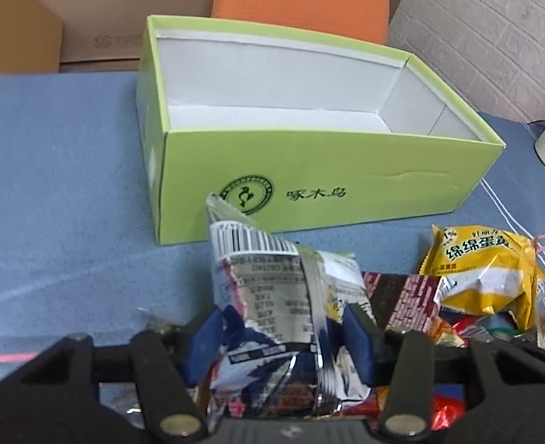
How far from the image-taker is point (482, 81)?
76.9cm

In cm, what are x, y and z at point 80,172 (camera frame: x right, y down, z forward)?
(-14.1, -3.5, 25.4)

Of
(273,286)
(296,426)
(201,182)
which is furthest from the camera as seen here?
(201,182)

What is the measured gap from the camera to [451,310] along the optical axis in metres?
0.239

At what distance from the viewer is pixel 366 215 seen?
0.294m

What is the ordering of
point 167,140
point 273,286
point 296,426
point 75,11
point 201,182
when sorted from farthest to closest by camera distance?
point 75,11 > point 201,182 > point 167,140 > point 273,286 > point 296,426

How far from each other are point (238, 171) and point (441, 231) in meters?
0.161

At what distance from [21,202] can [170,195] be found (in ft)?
0.386

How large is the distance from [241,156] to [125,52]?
0.600 metres

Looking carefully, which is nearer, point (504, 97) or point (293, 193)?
point (293, 193)

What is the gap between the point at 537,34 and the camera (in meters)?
0.605

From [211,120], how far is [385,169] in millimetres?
164

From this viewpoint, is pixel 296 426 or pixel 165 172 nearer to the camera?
pixel 296 426

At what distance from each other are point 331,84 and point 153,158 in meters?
0.230

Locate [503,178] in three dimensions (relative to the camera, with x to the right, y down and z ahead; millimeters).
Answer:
(305, -58, 440)

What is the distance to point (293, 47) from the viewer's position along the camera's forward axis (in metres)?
0.327

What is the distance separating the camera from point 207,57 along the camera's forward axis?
0.307m

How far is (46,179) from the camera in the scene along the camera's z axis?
0.789 ft

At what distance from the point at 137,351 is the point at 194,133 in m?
0.120

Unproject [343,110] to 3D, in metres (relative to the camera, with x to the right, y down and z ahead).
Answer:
(0.078, -0.124, 0.410)

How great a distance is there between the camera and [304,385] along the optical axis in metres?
0.127

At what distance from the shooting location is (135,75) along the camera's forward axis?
0.351 m

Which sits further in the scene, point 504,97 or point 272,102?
point 504,97
